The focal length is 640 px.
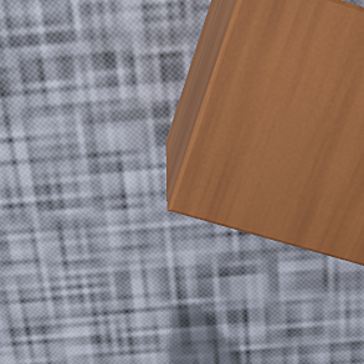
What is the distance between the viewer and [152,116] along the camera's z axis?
0.20 meters

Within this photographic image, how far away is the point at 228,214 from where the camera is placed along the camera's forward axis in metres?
0.15

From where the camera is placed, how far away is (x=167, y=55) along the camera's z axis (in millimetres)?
194

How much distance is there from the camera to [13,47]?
0.629ft

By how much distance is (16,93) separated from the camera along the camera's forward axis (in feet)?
0.65

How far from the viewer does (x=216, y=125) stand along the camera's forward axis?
0.14 m

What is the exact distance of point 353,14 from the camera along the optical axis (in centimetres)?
13.5

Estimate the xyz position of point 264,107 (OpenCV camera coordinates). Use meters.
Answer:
(0.018, -0.017, 0.142)

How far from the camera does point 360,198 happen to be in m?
0.15

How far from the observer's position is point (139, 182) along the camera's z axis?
0.684 ft
